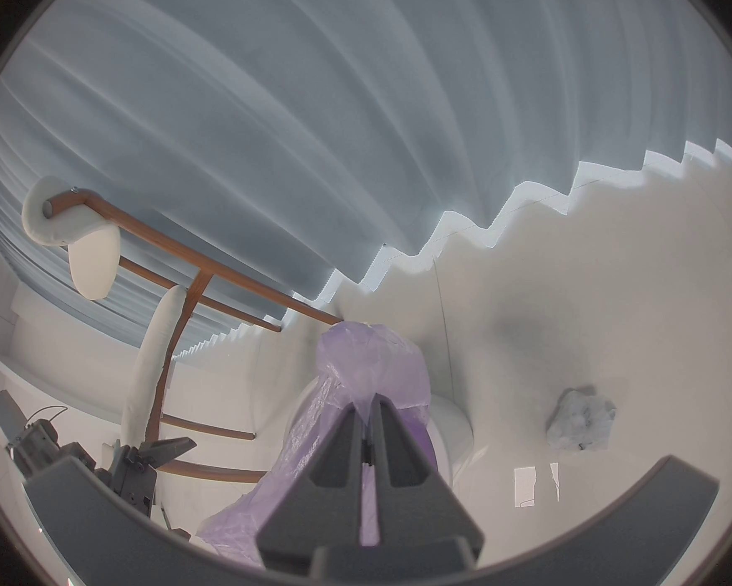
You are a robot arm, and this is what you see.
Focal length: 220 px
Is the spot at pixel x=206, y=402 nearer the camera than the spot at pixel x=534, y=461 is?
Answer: no
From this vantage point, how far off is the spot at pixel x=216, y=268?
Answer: 38.5 centimeters
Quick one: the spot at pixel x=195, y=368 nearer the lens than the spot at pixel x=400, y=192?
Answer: no
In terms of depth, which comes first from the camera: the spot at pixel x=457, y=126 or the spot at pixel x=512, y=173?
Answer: the spot at pixel x=457, y=126
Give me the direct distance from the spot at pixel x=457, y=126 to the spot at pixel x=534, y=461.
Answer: 56.3 centimeters
